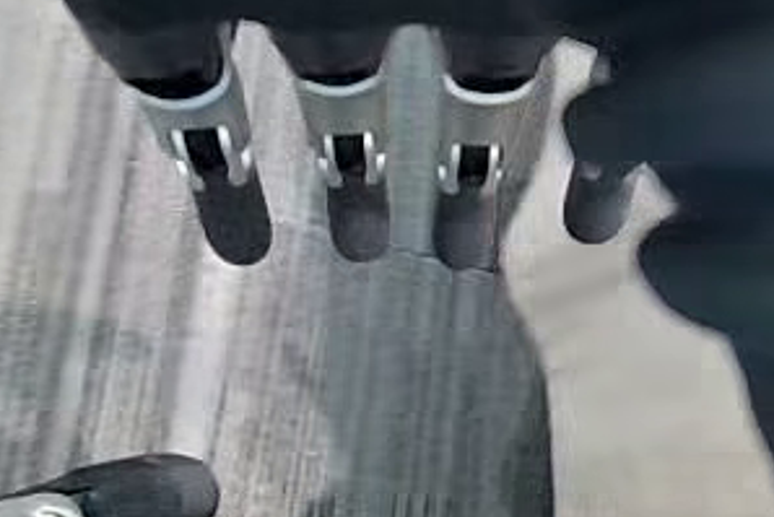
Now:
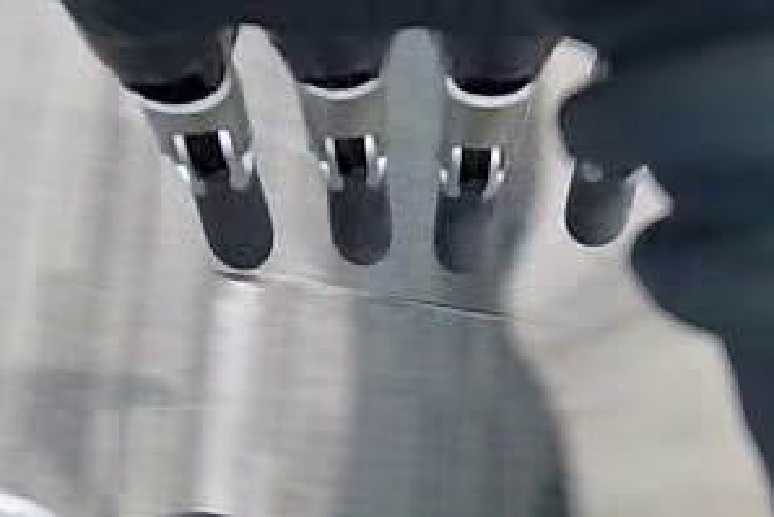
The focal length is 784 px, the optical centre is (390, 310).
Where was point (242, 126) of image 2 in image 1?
on the gripper
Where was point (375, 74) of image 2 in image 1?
on the gripper
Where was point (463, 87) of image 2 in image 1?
on the gripper
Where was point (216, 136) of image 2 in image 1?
on the gripper
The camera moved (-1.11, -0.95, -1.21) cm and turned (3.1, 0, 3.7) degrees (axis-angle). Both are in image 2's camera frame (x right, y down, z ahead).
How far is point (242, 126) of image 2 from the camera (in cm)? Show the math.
Same point in image 1: it moves with the camera, so can't triangulate
Depth: about 14.6 cm
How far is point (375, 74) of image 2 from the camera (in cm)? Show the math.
Same point in image 1: it moves with the camera, so can't triangulate
Depth: about 14.8 cm
